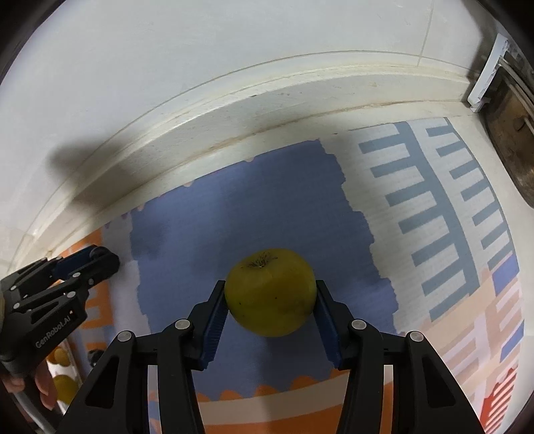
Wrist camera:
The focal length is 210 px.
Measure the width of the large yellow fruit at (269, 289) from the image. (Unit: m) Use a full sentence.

The true width of the large yellow fruit at (269, 289) is 0.047 meters.

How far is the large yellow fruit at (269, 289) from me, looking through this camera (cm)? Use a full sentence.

Looking through the camera, the large yellow fruit at (269, 289) is about 9.3 centimeters away.

